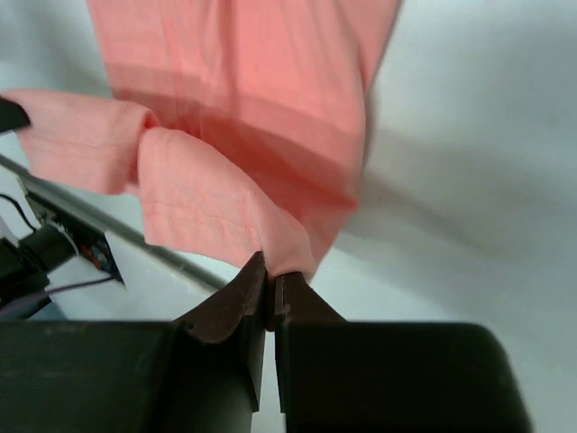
The spot at x=555, y=229 and the spot at x=512, y=18 differ in depth, and the closer of them is the spot at x=512, y=18.
Between the spot at x=153, y=297 and the spot at x=421, y=155, the one lying at greater depth is the spot at x=153, y=297.
From where the picture was taken, the spot at x=375, y=72 is about 0.173 m away.
The Euclidean distance from the spot at x=512, y=18 to the spot at x=242, y=27 measures 0.129 m.
